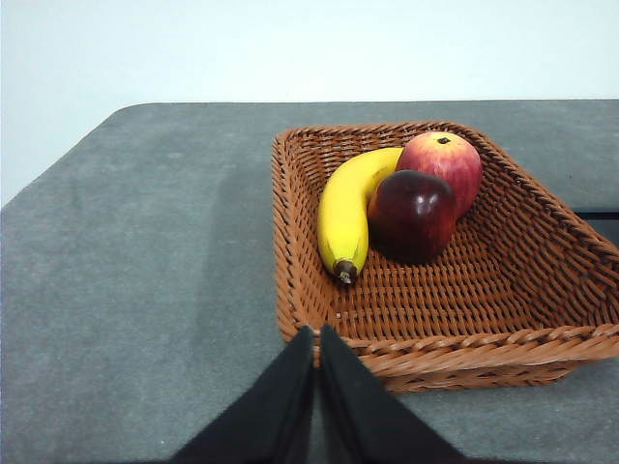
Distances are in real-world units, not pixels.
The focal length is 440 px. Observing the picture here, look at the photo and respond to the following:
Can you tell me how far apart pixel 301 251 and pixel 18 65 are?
0.646 m

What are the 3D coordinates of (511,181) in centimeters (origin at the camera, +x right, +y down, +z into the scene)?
(14.8, -3.9, 33.7)

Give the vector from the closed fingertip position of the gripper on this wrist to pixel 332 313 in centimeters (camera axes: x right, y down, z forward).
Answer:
(0.9, 2.2, 15.5)

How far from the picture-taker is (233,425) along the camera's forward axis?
0.075 metres

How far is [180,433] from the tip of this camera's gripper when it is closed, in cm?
14.1

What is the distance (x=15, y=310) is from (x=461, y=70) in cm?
66.7

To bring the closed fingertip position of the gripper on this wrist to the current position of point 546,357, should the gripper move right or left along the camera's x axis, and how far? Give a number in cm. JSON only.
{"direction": "right", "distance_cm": 9.8}

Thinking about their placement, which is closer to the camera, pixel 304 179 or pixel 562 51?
pixel 304 179

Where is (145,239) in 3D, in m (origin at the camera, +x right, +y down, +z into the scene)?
(-0.145, 0.006, 0.373)

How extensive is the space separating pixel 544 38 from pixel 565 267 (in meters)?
0.555

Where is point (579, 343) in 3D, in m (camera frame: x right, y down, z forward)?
(0.116, 0.049, 0.195)

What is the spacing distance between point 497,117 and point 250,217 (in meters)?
0.430

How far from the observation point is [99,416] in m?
0.231

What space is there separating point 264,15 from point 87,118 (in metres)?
0.327

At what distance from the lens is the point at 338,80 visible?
0.700m

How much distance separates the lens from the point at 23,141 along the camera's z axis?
0.720 m

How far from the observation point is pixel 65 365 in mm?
258

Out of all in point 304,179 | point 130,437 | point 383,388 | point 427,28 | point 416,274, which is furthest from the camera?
point 427,28

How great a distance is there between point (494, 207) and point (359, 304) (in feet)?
0.467

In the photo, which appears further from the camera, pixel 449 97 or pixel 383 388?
pixel 449 97

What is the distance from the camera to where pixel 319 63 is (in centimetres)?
68.4

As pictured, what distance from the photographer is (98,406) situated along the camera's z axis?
0.236m

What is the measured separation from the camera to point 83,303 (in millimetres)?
305

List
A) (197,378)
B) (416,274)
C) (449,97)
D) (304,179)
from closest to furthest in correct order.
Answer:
(197,378) < (416,274) < (304,179) < (449,97)

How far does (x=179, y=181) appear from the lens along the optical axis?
467 mm

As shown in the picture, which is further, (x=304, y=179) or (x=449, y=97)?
(x=449, y=97)

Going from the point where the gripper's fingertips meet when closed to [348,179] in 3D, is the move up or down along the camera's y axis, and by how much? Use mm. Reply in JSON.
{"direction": "up", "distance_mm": 73}
